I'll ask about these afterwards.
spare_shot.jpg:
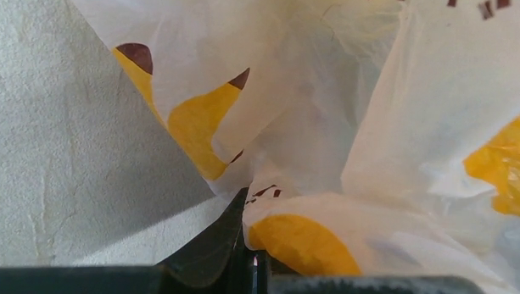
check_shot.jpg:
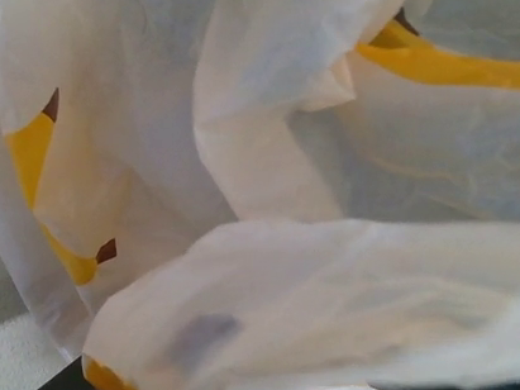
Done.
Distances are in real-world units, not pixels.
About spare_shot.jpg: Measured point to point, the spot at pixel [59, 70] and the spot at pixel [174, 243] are 3.3 in apart.
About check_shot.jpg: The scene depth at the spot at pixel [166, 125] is 5.5 in.
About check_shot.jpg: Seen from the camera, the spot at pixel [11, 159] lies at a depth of 5.0 in.
